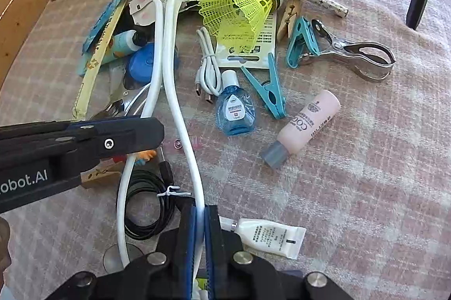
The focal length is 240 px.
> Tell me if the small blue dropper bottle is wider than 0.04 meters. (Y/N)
N
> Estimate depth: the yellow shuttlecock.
Maybe 0.206 meters.
